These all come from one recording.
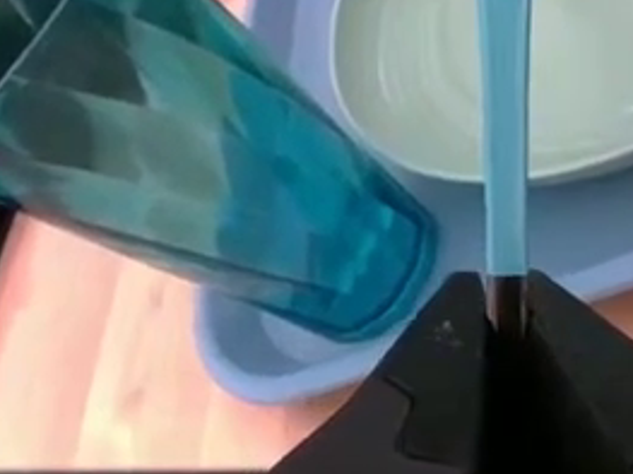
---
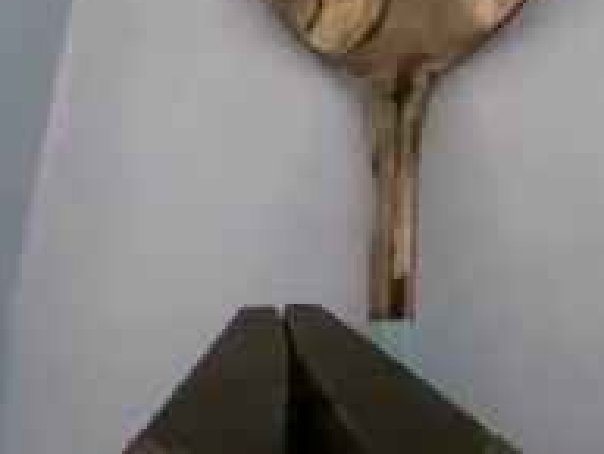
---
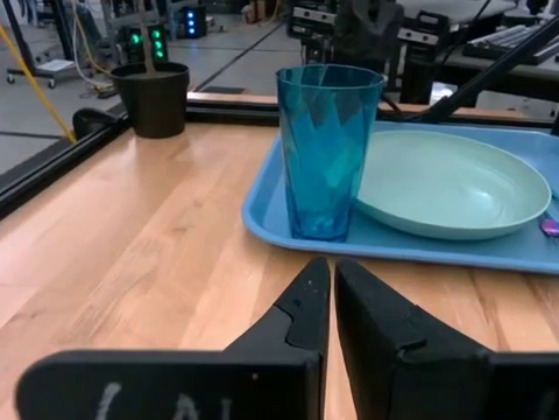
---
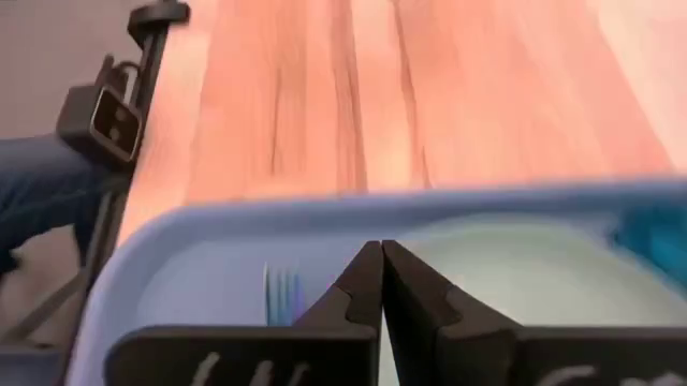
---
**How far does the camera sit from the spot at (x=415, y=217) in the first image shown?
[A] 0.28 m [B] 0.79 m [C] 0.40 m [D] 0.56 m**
A

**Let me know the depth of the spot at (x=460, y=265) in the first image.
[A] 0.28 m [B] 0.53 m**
A

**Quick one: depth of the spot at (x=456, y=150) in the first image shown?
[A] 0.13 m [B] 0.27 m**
B

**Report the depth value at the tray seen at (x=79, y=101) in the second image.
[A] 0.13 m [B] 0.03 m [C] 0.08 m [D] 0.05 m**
A

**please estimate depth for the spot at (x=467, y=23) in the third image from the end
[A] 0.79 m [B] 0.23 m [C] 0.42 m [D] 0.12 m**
D

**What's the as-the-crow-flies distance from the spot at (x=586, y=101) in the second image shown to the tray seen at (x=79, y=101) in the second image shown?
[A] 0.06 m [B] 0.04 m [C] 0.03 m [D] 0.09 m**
A

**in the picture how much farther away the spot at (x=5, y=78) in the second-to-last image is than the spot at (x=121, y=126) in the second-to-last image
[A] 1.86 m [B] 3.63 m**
B

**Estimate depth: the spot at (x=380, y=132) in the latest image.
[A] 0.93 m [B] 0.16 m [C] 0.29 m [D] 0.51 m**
C

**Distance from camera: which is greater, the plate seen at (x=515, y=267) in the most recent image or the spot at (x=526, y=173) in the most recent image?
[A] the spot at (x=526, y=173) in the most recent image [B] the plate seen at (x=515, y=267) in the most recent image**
A

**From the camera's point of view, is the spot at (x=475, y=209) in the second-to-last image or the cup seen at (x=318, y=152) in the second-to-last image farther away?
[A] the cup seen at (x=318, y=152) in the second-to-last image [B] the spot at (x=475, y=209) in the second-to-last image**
B

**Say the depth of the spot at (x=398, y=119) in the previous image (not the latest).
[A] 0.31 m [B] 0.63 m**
B

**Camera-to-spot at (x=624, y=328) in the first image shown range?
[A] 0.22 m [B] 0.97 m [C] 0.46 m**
A

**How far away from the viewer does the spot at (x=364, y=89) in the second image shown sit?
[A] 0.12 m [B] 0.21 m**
A

